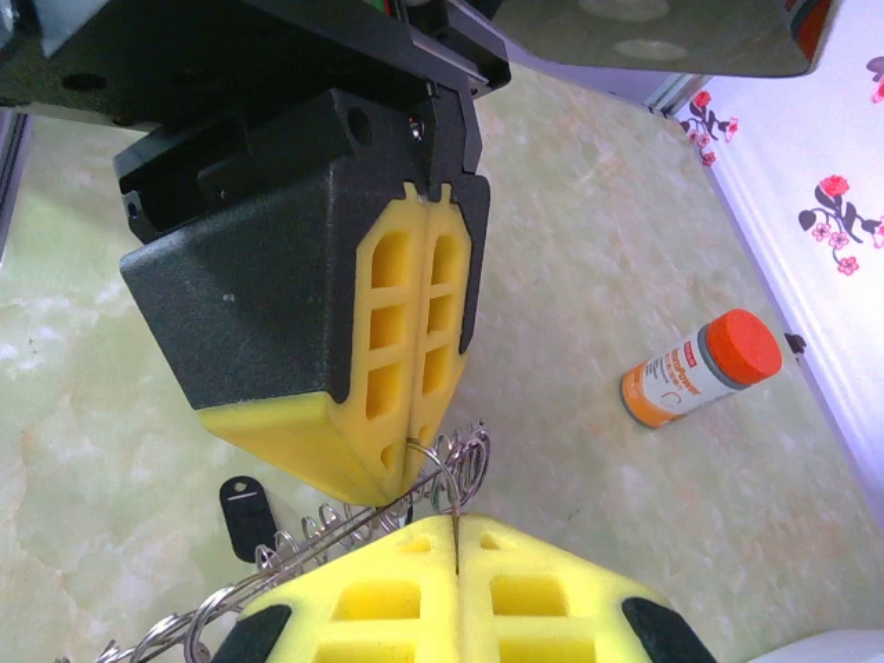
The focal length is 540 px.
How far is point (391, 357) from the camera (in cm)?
9.9
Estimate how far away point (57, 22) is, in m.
0.063
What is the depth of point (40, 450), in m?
0.247
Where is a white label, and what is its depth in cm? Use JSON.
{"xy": [680, 383], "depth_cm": 38.8}
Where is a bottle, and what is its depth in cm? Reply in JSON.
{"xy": [732, 352], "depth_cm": 35.5}
